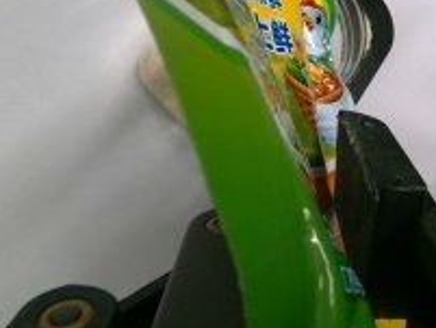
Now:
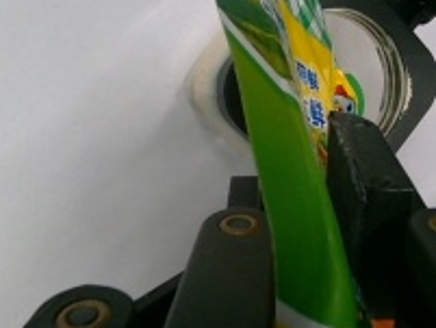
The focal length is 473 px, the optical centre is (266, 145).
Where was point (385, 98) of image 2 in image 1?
[344, 47]
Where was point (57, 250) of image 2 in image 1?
out of view
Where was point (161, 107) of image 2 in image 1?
[110, 90]
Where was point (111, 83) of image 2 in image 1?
[56, 61]
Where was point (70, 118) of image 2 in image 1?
[7, 95]
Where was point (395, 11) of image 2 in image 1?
out of view
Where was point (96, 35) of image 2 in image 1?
[41, 11]
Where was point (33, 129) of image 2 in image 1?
out of view
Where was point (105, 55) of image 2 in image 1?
[49, 32]
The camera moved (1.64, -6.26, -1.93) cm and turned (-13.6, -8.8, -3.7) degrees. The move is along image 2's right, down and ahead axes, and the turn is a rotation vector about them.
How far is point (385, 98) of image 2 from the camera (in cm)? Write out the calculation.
Match in image 1: (344, 47)
Lens distortion: small
With the camera's turn undone = (344, 47) rotated by (13.6, 8.8, 3.7) degrees = (443, -77)
Parallax in y = -77 − 98 = -175 px
Pixels from centre = -77 − 145 = -222 px
Depth = (focal length × move down − pixels from centre × move ahead) / parallax = (473 × (-6.26) − (-222) × (-1.93)) / (-175) = (-2960.98 − 428.46) / (-175) = -3389.44 / (-175) = 19.4 cm
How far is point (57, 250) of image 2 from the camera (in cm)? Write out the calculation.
Match in image 1: out of view, so can't triangulate
Estimated depth ≈ 22.8 cm
